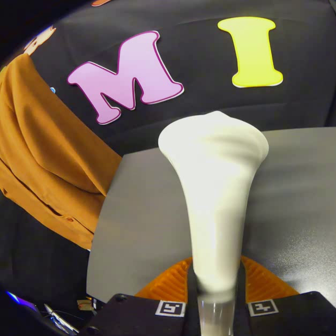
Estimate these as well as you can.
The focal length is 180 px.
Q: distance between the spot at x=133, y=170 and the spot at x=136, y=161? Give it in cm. 2.5 centimeters.
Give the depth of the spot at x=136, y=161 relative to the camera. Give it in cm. 32.7 centimeters.
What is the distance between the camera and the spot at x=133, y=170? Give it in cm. 31.2 centimeters.
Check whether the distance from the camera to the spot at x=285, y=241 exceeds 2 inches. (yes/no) Yes.
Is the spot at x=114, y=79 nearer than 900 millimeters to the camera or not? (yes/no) Yes.
